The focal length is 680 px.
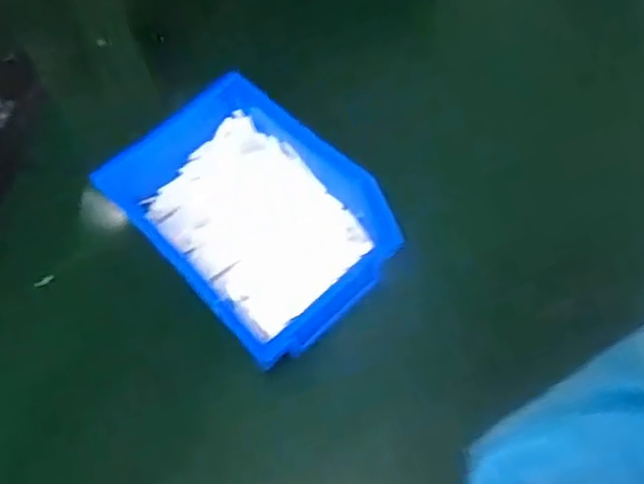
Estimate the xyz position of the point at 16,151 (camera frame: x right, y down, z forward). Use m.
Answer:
(-0.212, -0.063, 0.470)

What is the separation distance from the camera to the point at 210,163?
411mm

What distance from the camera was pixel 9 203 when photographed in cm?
45.9

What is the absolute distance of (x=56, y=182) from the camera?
1.547ft

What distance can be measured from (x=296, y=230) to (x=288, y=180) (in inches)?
1.23

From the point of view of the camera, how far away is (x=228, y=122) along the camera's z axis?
1.373 ft

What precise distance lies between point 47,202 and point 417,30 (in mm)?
319

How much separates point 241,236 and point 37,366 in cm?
16.2

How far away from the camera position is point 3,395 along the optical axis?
1.369 feet

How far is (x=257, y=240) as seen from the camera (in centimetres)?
39.4

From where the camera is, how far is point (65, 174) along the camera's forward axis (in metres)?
0.48

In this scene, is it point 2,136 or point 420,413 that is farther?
point 2,136

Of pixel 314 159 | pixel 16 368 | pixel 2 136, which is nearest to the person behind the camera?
pixel 314 159

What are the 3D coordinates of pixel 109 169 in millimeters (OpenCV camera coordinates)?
(-119, -40, 377)

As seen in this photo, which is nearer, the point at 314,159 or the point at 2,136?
the point at 314,159

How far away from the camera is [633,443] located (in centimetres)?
25.0

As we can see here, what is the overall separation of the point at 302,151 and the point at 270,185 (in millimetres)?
32

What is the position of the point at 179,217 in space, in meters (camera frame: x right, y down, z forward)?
(-0.084, -0.014, 0.399)

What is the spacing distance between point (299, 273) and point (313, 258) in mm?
12

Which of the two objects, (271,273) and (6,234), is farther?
(6,234)

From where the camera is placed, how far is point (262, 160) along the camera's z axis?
410 millimetres

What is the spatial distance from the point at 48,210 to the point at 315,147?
20.8cm

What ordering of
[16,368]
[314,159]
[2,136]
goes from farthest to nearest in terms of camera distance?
[2,136] → [16,368] → [314,159]
